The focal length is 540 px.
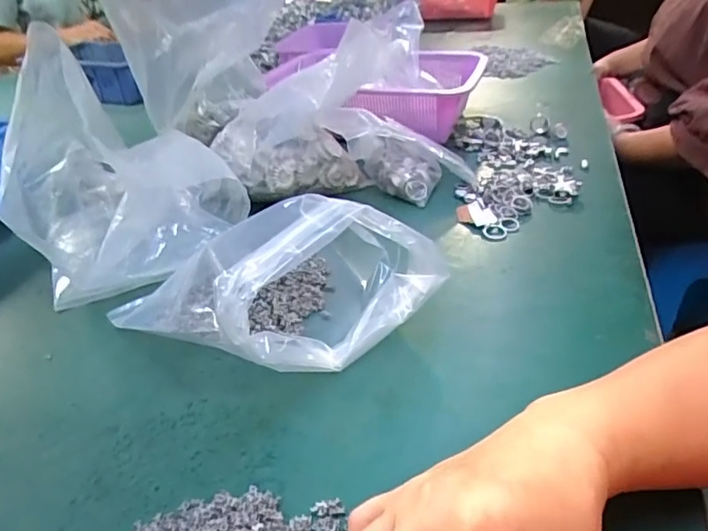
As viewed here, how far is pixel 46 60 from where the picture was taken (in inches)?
16.67

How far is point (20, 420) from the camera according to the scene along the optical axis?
346 mm

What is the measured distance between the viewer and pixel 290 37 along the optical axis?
44.89 inches

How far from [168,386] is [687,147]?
773mm

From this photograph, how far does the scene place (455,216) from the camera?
0.550 meters

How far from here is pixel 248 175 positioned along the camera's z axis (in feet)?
1.808

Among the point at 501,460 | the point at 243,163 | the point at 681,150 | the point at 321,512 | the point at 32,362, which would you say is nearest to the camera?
the point at 501,460

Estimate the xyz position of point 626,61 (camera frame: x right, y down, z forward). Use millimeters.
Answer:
(529, -396, 1044)

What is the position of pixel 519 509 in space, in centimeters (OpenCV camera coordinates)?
(6.2, 9.1, 19.8)

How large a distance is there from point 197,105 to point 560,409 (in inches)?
20.90

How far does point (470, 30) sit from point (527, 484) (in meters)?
1.198

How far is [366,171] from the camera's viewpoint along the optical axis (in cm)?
63.0

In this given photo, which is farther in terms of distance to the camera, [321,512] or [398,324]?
[398,324]

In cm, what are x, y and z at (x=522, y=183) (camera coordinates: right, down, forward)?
(18.2, -8.8, 57.6)

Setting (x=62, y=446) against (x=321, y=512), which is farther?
(x=62, y=446)

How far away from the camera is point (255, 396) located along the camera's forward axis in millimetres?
356

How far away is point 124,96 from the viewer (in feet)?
3.156

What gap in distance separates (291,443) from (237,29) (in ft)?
1.585

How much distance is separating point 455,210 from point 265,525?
0.375m

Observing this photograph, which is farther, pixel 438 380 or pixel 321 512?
pixel 438 380

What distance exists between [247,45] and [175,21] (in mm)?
81

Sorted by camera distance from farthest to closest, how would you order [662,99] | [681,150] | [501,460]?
1. [662,99]
2. [681,150]
3. [501,460]

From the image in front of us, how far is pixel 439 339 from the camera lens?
0.386 metres
